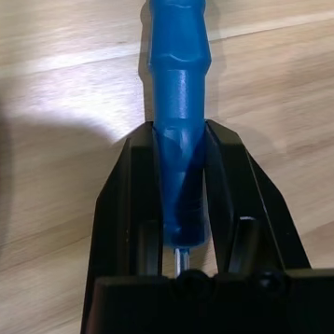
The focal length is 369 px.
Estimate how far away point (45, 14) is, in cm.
13.4
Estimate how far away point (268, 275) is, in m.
0.066
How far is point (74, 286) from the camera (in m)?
0.133
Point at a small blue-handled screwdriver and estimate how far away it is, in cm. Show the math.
Location: (180, 76)
Edge pixels: (154, 111), (203, 111)
Size in the image = 203 - 154 = 49 px
Real size ≈ 1.6 cm
Distance = focal length * real size / size in the image = 369 * 1.6 / 49 = 12.0 cm
